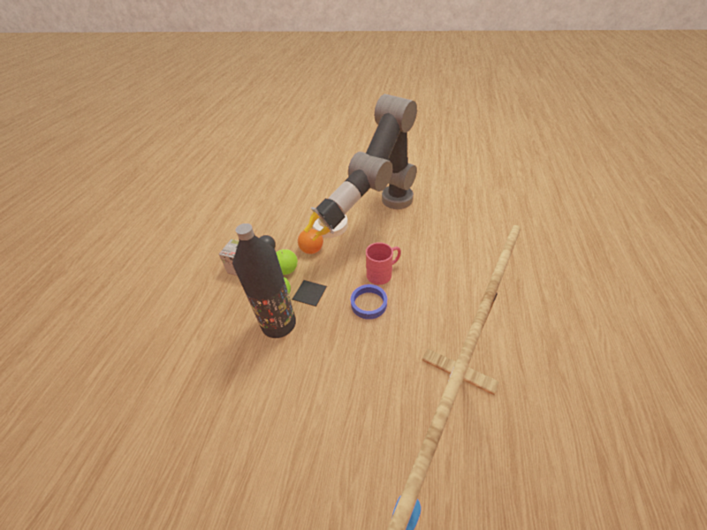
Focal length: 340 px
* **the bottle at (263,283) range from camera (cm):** 67.3
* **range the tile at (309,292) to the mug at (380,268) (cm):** 20.0
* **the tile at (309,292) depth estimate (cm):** 90.4
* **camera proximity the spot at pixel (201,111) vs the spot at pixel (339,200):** spot at pixel (339,200)
